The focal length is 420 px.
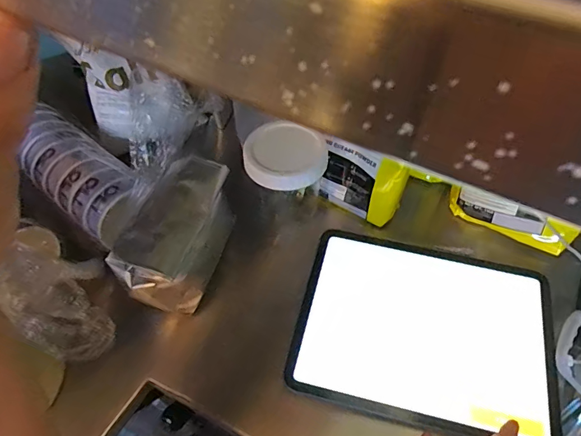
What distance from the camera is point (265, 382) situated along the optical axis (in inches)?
22.43

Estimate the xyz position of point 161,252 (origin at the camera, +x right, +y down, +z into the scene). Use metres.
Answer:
(-0.117, 0.031, 0.398)

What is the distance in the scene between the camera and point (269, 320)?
568mm

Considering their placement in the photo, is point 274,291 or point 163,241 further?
point 274,291

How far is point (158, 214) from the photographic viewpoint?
41.8 cm

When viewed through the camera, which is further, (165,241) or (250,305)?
(250,305)

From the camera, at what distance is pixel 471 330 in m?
0.673

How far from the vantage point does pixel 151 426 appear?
69.6 cm

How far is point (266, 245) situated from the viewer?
21.28 inches

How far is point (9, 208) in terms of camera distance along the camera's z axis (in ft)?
0.451

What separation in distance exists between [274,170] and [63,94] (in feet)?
1.341

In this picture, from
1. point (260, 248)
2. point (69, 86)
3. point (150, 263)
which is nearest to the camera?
point (150, 263)

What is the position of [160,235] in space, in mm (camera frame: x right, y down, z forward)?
(-122, 16, 408)

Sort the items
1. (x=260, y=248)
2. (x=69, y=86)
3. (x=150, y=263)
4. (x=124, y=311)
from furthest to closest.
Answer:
(x=69, y=86), (x=260, y=248), (x=124, y=311), (x=150, y=263)

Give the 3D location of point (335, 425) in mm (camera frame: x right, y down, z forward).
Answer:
(62, 278, 578)

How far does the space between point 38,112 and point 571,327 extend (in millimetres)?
627

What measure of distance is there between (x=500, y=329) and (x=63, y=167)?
2.166 feet

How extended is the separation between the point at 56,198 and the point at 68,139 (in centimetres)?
8.0

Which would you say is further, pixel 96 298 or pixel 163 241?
pixel 96 298

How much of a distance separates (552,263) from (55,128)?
58.5cm

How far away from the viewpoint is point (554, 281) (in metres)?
0.469

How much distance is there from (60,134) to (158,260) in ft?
0.739

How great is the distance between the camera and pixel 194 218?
42.0 centimetres
